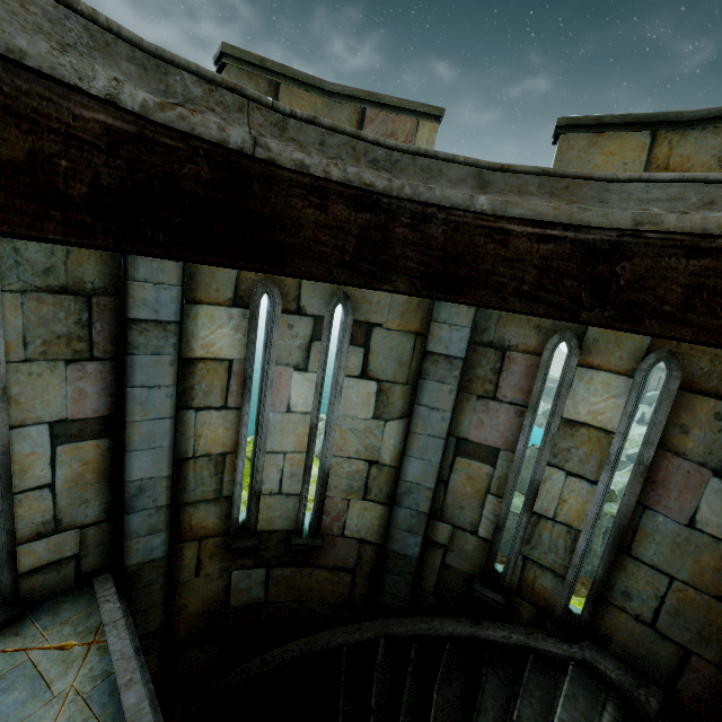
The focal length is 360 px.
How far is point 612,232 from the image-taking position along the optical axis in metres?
1.57

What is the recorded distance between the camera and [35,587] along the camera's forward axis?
12.4ft

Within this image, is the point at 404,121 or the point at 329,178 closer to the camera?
the point at 329,178

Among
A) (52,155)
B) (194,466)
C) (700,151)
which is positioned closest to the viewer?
(52,155)

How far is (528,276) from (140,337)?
3.66m

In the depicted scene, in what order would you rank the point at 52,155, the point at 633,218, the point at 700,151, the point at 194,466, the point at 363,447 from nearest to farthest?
1. the point at 52,155
2. the point at 633,218
3. the point at 700,151
4. the point at 194,466
5. the point at 363,447

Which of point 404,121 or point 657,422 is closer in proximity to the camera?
point 657,422

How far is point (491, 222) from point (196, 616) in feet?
20.4

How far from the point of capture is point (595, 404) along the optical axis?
160 inches

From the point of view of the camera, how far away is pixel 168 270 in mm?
3691

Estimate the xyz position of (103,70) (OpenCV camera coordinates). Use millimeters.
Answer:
(-755, -850, 1057)

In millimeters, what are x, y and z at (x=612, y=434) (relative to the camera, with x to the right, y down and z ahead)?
(2768, 815, 3980)

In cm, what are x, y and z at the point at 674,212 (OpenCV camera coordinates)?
(128, -61, 147)

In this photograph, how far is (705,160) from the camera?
336cm

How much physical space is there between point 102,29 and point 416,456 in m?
4.69

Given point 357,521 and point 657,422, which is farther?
point 357,521

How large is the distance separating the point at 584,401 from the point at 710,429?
105cm

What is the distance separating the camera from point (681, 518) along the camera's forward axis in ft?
11.9

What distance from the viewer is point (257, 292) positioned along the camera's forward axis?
425 cm

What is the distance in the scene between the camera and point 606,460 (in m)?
3.99

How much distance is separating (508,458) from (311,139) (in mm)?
4309

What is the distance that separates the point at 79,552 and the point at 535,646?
541 centimetres

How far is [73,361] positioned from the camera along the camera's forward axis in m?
3.51
